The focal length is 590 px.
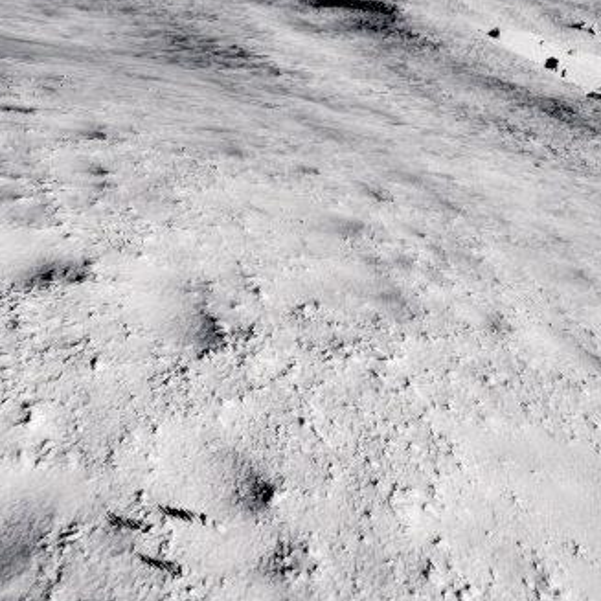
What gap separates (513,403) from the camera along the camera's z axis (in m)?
4.59

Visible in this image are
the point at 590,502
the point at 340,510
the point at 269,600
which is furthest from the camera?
the point at 590,502

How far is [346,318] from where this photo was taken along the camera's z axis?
15.7 feet

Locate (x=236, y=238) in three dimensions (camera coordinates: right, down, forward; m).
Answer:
(-0.62, -0.56, 5.45)

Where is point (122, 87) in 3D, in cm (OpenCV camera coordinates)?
(-355, -415, 1152)

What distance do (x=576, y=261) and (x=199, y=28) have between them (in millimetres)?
71067

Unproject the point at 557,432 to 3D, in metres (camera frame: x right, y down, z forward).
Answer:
(1.78, 0.96, 4.46)

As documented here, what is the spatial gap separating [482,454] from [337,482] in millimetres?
1201

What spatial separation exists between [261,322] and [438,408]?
1.33 m

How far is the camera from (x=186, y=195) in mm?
5971

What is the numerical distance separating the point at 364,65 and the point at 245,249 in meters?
80.1

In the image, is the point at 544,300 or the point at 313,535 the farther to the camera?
the point at 544,300

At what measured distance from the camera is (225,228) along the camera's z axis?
5.55 m

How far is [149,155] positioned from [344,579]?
18.1ft

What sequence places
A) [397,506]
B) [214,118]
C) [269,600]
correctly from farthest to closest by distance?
[214,118], [397,506], [269,600]

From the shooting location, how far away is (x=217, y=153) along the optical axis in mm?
8035

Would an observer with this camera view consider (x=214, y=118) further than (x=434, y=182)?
No

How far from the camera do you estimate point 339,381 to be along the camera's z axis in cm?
391

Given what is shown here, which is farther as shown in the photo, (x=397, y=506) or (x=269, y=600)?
(x=397, y=506)

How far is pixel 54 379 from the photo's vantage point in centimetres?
284

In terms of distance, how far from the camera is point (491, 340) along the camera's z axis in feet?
18.4

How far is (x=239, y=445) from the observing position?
296 centimetres

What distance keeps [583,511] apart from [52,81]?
31.8 ft
